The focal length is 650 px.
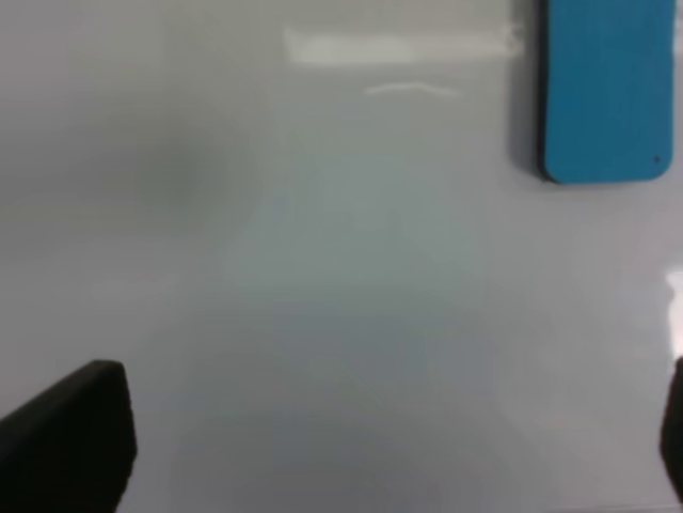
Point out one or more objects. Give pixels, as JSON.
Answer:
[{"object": "eraser", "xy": [605, 90]}]

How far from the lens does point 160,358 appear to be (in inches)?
10.85

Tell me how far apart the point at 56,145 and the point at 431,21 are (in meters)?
0.16

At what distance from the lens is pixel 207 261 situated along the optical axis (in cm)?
27.2

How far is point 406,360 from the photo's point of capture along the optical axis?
0.28 meters

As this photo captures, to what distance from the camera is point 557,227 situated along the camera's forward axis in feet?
0.92

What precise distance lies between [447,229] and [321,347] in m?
0.07

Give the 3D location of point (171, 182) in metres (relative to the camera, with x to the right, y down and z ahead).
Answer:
(-0.073, -0.032, 0.268)

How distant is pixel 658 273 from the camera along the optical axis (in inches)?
11.18

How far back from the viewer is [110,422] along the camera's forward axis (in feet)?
0.38

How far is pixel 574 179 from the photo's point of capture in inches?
10.44

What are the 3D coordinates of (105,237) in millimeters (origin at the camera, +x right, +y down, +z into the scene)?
(-100, -9, 269)

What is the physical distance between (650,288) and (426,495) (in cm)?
13.3

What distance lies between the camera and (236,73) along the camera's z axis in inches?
10.41

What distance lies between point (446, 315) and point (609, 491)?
0.11 metres
